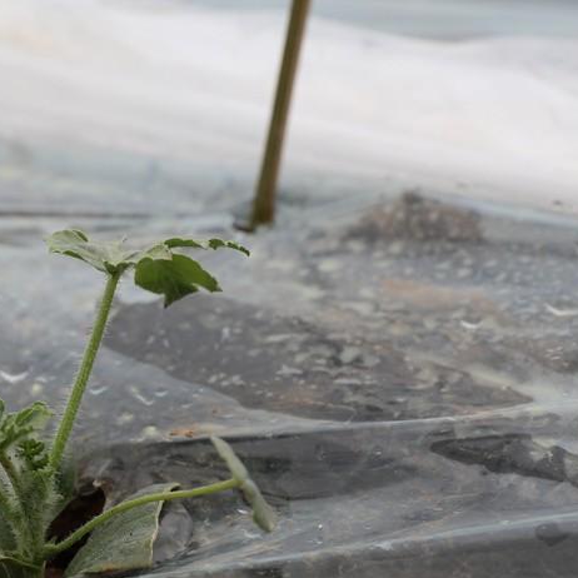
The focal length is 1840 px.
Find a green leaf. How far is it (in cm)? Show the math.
Position in the image: (148, 262)
Opposite edges: (48, 247), (245, 254)
Apparent size = sqrt((245 - 48)^2 + (254 - 247)^2) = 197 px
Real size: about 6.2 cm
Depth = focal length * real size / apparent size = 1840 * 6.2 / 197 = 57.9 cm
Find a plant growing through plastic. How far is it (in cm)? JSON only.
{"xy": [20, 439], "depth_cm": 55.6}
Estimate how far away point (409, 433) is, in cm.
61.8
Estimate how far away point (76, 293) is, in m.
0.755
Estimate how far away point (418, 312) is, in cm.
70.6
